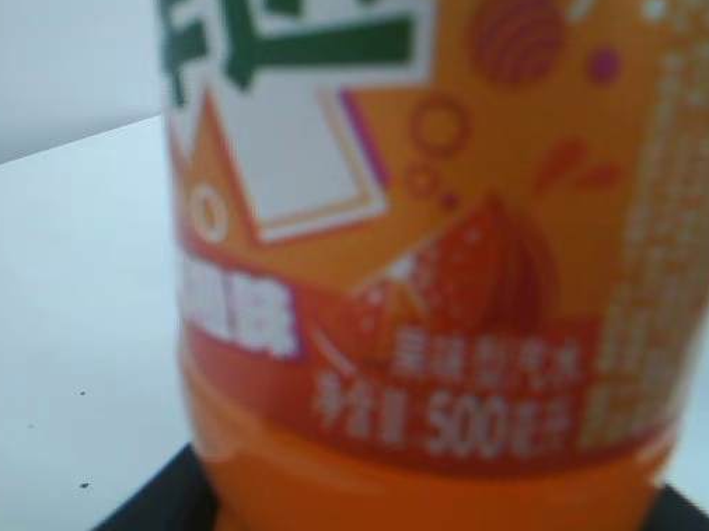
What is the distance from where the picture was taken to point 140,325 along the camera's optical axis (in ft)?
1.118

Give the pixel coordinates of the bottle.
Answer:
(454, 299)

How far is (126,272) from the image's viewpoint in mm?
386

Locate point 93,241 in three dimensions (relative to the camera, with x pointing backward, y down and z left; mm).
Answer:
(-415, -14, 153)

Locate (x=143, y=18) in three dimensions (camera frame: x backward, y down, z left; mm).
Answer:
(-661, -232, 197)

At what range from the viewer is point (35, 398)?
0.287 m

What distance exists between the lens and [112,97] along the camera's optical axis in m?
0.663

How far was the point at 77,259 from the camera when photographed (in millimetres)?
394

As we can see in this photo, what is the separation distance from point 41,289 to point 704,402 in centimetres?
32.2

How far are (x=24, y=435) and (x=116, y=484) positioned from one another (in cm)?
4.7

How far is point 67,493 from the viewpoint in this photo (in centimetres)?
24.3

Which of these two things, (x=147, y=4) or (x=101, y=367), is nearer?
(x=101, y=367)

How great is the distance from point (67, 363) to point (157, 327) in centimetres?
4.5

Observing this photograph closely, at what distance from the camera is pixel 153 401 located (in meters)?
0.291

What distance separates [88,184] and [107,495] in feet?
0.988

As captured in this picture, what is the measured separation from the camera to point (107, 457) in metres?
0.260

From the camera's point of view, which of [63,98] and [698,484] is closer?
[698,484]
